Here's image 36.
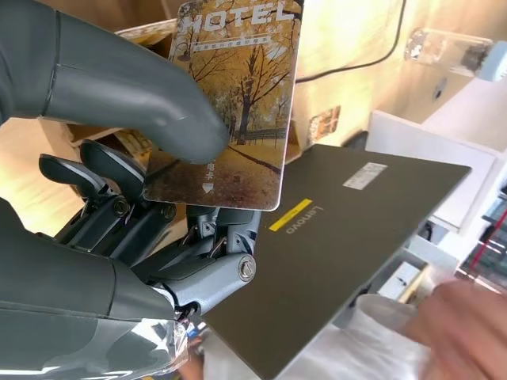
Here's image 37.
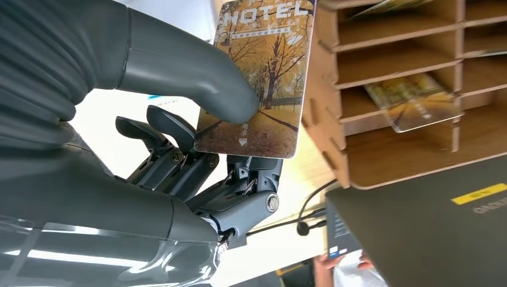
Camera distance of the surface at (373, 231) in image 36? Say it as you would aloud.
Forty centimetres.

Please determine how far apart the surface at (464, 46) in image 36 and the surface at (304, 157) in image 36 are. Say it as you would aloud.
Thirty-eight centimetres.

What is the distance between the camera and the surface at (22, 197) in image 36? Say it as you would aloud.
Thirty-one centimetres.

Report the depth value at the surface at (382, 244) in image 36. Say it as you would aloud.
Thirty-eight centimetres.

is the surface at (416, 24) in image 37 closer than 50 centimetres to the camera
Yes.

